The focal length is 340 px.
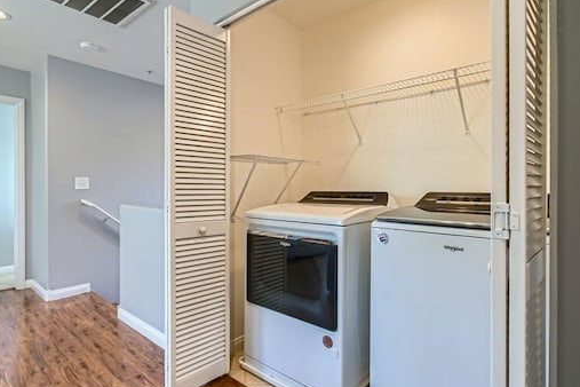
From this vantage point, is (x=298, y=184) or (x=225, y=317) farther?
(x=298, y=184)

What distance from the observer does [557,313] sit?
1.15 metres

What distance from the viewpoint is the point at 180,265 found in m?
1.74

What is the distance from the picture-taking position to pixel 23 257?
11.4 feet

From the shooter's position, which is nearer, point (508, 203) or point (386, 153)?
point (508, 203)

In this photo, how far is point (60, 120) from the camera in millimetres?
3144

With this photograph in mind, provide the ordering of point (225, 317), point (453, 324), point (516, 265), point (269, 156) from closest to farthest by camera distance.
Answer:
point (516, 265)
point (453, 324)
point (225, 317)
point (269, 156)

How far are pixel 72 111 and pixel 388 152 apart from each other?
2.99 meters

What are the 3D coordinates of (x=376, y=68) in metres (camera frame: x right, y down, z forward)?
(0.58, -0.85, 2.35)

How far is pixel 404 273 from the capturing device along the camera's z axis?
1477 mm

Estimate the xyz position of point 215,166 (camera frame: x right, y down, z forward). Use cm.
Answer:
(-42, -15, 191)

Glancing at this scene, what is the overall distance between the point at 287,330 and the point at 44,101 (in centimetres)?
315

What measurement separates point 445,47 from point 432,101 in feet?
1.04

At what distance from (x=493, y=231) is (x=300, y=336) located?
124 centimetres

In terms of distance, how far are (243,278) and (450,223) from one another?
1426 millimetres

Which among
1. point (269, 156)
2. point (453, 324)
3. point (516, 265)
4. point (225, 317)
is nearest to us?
point (516, 265)

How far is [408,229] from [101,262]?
326 cm

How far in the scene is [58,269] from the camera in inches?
125

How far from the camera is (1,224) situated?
418 centimetres

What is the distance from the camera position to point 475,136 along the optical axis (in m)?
1.99

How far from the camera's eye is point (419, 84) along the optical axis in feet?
7.01

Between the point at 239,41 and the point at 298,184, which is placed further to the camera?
the point at 298,184

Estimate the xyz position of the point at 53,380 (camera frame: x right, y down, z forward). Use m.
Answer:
(-1.36, 1.07, 1.90)
